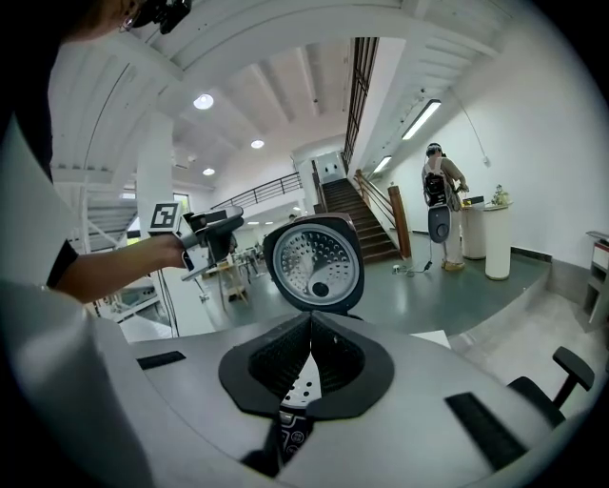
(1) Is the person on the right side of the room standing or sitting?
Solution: Standing
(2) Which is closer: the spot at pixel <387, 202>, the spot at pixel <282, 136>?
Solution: The spot at pixel <387, 202>.
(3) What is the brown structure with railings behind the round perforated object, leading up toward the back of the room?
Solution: A staircase
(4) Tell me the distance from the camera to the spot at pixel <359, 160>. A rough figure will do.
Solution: 3.4 m.
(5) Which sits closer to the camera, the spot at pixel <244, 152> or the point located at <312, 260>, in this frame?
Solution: The point located at <312, 260>.
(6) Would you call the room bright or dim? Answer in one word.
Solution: Bright
